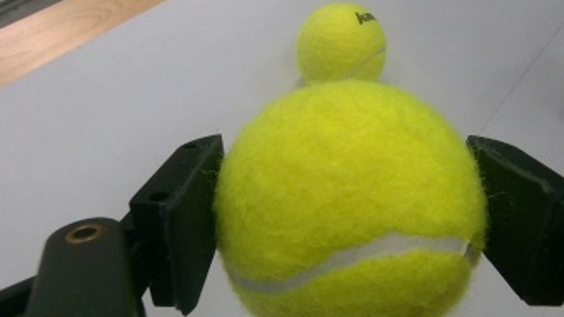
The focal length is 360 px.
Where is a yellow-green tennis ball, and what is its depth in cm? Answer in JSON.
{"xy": [341, 45], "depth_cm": 23.8}
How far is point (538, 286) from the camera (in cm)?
8.3
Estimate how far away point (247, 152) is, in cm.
8.8
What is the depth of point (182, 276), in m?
0.080
